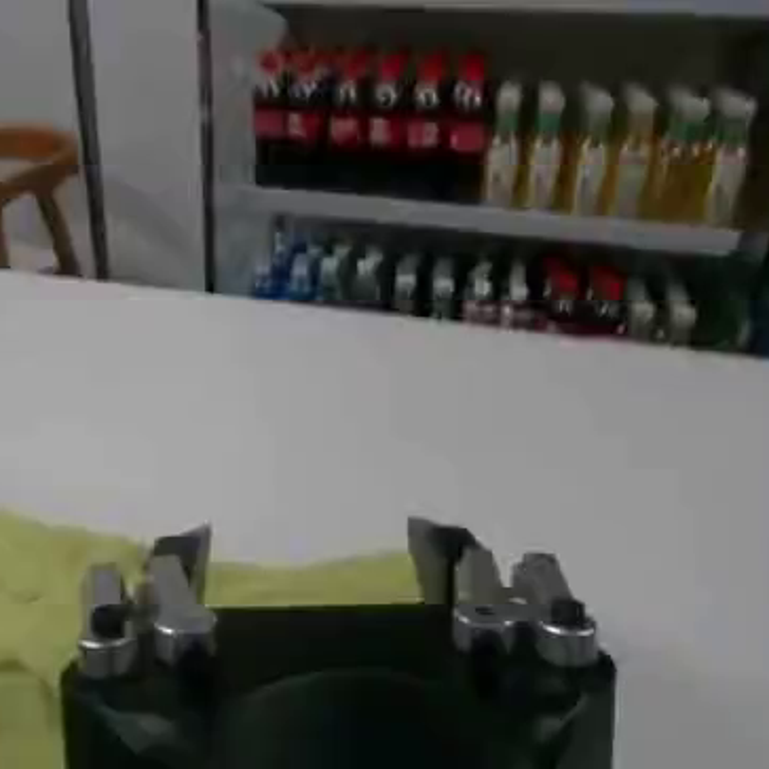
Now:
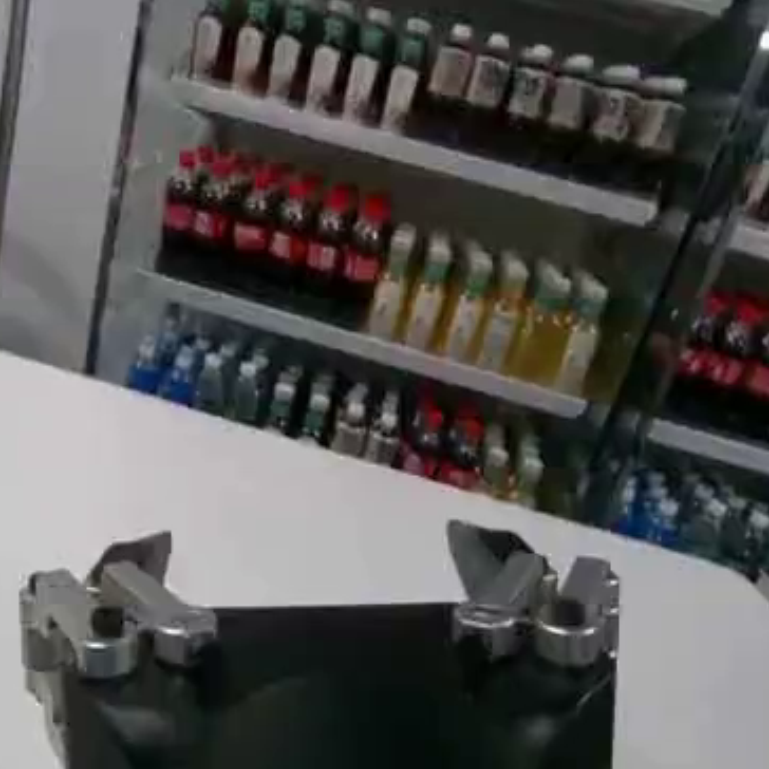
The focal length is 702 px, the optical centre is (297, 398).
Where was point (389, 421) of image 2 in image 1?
[519, 294]
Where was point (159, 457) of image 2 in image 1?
[307, 360]
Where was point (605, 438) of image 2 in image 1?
[766, 270]
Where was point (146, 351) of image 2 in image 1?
[262, 268]
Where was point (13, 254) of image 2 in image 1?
[114, 196]
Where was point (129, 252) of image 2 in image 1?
[228, 171]
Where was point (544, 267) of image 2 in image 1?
[675, 92]
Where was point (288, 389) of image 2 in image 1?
[409, 279]
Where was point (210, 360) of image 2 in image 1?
[325, 264]
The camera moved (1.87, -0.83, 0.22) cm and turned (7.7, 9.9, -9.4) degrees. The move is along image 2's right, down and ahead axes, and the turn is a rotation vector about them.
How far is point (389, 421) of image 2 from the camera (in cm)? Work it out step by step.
Same point in image 1: (519, 294)
Lens distortion: small
Without the rotation = (519, 294) rotated by (-7.7, -9.9, 9.4) degrees = (396, 417)
Parallax in x = 396 − 389 = 7 px, too small to triangulate
Depth by eye ≈ 137.2 cm
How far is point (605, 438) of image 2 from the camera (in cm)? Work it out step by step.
Same point in image 1: (766, 270)
Lens distortion: small
Without the rotation = (766, 270) rotated by (-7.7, -9.9, 9.4) degrees = (610, 434)
Parallax in x = 610 − 605 = 5 px, too small to triangulate
Depth by eye ≈ 121.4 cm
